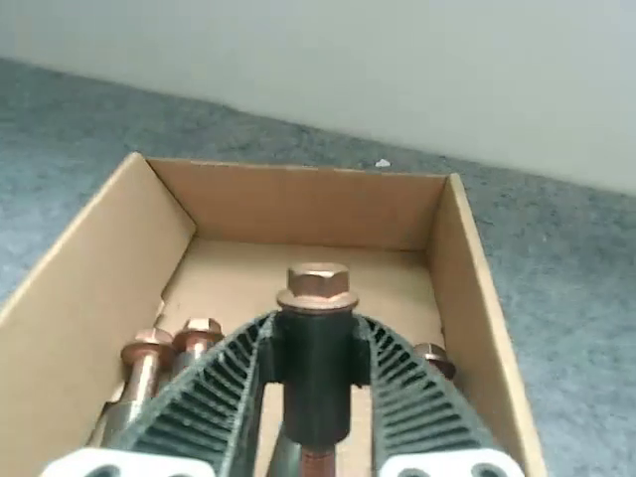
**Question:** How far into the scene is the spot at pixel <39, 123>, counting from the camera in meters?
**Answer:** 0.357

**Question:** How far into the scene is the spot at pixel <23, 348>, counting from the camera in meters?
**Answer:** 0.137

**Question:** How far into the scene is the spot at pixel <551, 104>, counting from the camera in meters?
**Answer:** 0.280

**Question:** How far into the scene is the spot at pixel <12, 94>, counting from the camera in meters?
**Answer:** 0.403

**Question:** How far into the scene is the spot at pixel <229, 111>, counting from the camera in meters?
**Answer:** 0.379

